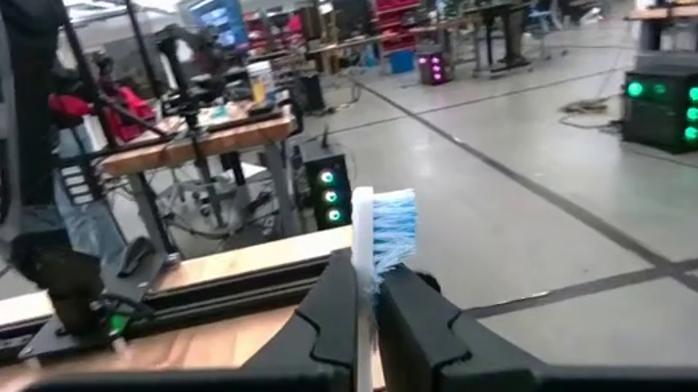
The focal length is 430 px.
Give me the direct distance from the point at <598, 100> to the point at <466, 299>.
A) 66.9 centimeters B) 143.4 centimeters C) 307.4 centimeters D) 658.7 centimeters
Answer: C
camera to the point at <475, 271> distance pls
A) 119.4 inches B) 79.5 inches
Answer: B
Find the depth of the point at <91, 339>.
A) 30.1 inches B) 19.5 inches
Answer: B
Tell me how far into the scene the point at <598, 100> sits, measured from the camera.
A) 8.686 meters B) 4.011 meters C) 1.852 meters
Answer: B
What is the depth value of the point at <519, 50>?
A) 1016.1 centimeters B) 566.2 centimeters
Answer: B
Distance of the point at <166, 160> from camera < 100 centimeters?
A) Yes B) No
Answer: B
